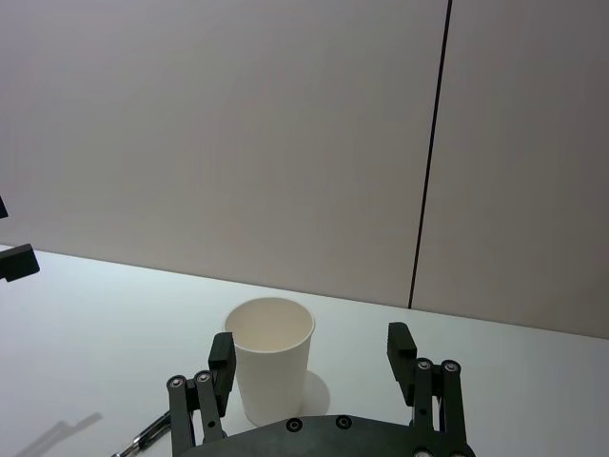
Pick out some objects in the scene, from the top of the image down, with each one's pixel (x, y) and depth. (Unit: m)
1. white paper cup: [271, 336], 0.408 m
2. black pen: [159, 427], 0.387 m

